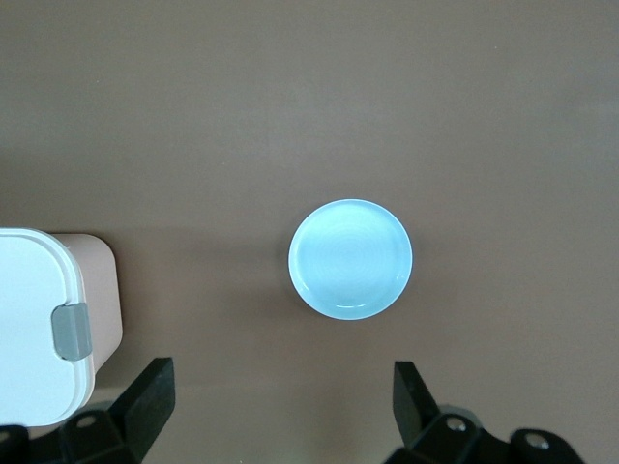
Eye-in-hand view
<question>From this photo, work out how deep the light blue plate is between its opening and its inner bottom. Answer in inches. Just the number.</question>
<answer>0.5</answer>
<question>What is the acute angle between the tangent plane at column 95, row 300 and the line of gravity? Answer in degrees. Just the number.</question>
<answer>13</answer>
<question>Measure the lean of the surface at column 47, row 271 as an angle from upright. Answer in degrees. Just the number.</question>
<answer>86</answer>
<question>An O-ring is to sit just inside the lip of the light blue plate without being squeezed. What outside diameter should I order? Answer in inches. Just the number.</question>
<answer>6.8</answer>
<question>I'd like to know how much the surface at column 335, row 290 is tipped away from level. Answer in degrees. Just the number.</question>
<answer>3</answer>
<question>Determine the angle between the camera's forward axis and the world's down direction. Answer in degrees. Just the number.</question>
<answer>8</answer>
